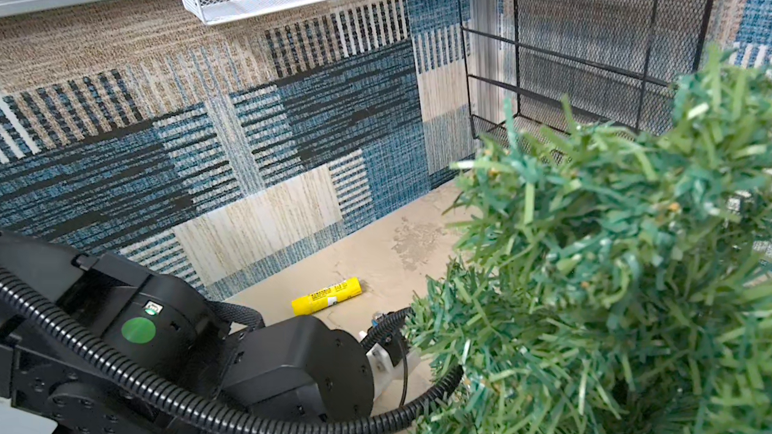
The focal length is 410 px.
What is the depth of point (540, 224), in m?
0.110
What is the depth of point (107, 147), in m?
0.527
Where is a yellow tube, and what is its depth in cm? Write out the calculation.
Pixel: (337, 293)
Edges: (293, 310), (360, 284)
Span in pixels = √((360 - 293)² + (310 - 284)²) = 72 px
Real span ≈ 10.0 cm
Distance from the camera = focal length × real span / span in pixels = 410 × 10.0 / 72 = 56.9 cm
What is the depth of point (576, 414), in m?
0.140
